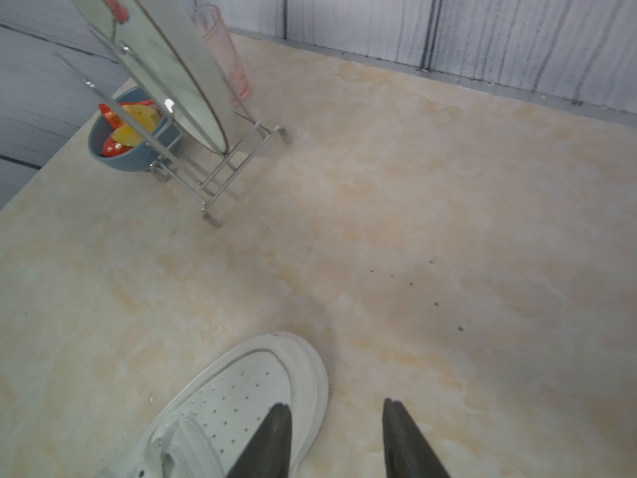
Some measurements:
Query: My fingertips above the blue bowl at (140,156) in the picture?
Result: No
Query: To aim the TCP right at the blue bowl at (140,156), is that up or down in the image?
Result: Up
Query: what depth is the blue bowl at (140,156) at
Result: Around 12 inches
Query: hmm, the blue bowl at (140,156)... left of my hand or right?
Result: Left
